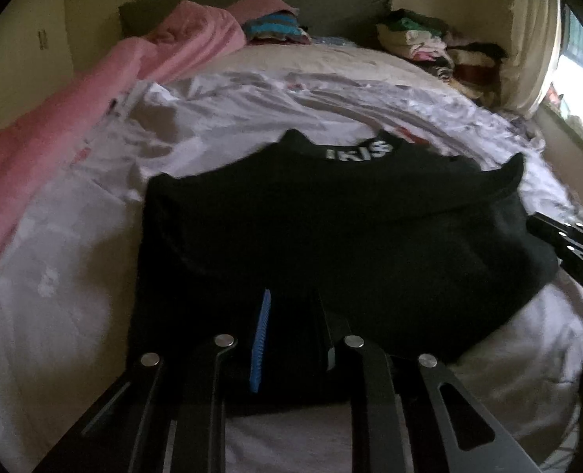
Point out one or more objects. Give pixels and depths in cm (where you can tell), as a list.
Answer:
- white printed bedsheet (72, 282)
- pink blanket (52, 137)
- black garment (327, 223): 16.6 cm

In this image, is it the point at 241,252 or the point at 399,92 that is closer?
the point at 241,252

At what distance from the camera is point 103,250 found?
0.168 m

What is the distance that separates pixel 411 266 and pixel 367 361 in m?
0.101

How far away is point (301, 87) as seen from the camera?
0.454 m

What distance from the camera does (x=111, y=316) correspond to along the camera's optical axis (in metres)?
0.134

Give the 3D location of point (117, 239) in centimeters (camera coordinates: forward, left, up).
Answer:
(17.4, 15.4, -0.3)

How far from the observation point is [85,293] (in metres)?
0.143

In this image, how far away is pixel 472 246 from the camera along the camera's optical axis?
6.41 inches

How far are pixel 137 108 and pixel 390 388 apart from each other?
0.548 meters

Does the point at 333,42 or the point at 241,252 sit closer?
the point at 241,252

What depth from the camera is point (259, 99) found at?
1.168 ft

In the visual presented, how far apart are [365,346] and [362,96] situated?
50.0 cm

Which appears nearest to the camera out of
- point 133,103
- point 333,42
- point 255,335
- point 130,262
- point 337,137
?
point 255,335

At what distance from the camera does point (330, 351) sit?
0.243 ft

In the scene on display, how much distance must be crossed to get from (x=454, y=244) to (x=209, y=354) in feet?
0.612

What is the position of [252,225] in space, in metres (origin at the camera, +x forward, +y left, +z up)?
(0.163, 0.027, 0.008)

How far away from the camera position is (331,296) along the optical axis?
0.442 feet
